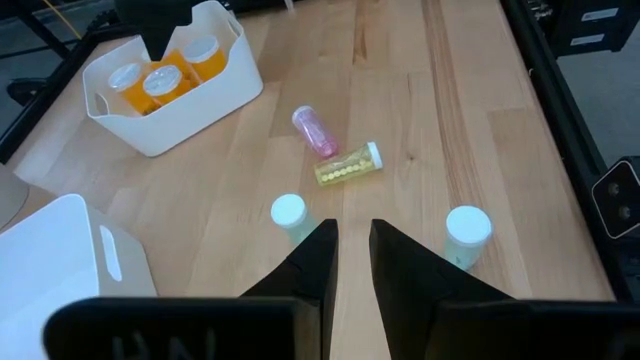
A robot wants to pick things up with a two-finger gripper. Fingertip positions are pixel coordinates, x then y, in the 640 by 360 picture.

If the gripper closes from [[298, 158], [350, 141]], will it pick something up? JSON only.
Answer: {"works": true}

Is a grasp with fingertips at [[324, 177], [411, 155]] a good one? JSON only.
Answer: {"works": false, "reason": "finger_hits_object"}

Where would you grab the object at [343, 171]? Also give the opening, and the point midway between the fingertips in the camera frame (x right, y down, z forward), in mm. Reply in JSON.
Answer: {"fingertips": [[304, 159], [346, 141]], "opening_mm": 49, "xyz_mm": [3, -35, 342]}

